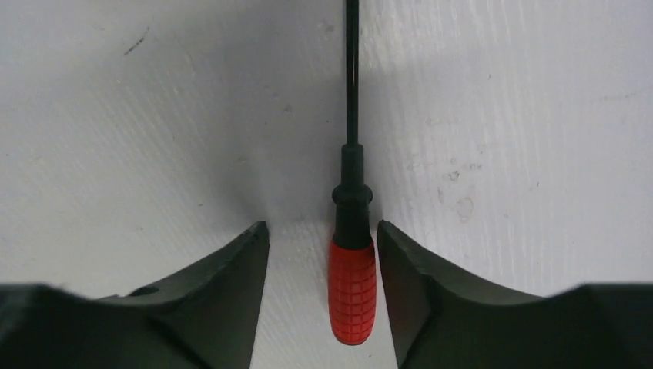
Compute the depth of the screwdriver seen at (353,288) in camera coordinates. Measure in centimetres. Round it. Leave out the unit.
15
